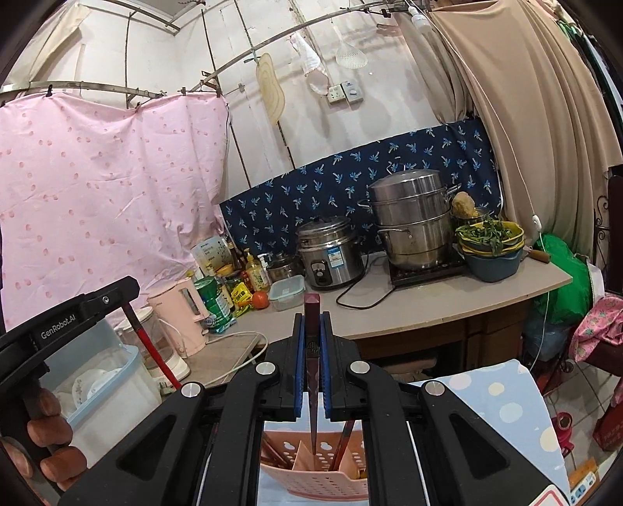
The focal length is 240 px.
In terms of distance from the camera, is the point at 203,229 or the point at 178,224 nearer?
the point at 178,224

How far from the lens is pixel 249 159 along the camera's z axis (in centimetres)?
126.3

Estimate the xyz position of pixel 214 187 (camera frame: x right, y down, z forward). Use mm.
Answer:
(-539, -404, 1202)

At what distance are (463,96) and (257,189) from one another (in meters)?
1.155

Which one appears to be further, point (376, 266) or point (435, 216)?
point (376, 266)

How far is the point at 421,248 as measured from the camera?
29.27 inches

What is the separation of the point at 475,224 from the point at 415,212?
23.6cm

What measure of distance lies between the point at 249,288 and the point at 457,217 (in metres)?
0.985

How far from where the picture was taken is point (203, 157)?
109.9 cm

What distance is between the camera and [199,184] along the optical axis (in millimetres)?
1075

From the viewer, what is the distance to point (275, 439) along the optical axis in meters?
0.286

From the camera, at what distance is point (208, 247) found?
118.2 centimetres

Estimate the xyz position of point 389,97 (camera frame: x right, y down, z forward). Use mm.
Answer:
(393, -840, 985)

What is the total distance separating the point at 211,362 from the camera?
65.0 cm

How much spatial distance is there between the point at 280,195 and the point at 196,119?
2.133 ft

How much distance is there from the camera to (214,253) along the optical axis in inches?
47.65

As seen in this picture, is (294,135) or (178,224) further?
(294,135)
